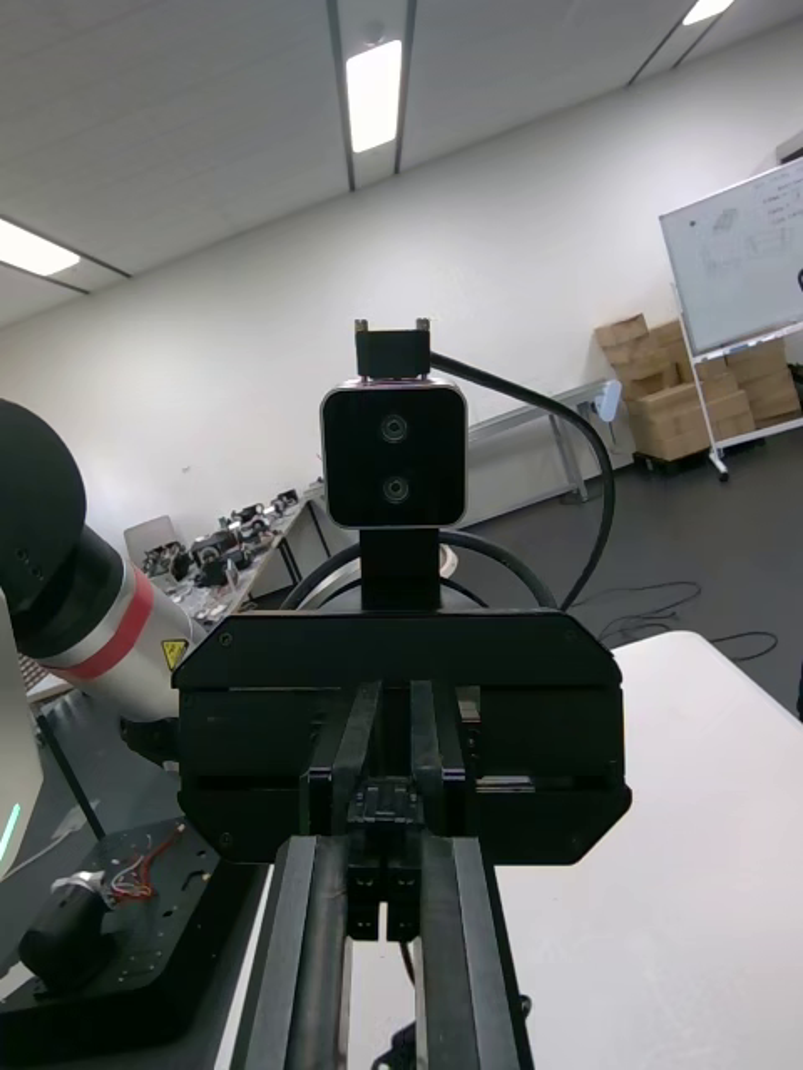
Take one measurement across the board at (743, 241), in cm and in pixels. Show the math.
Real span ~ 101.1 cm
Edge pixels: (731, 188), (766, 333)
Span in the image = sqrt((766 - 731)**2 + (333 - 188)**2) = 149 px
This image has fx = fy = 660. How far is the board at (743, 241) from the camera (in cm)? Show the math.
Distance = focal length * real span / span in the image = 660 * 101.1 / 149 = 447.8 cm
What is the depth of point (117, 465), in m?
5.452
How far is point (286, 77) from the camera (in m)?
3.204
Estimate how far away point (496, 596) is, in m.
3.961
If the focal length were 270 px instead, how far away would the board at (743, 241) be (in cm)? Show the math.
Distance = focal length * real span / span in the image = 270 * 101.1 / 149 = 183.2 cm
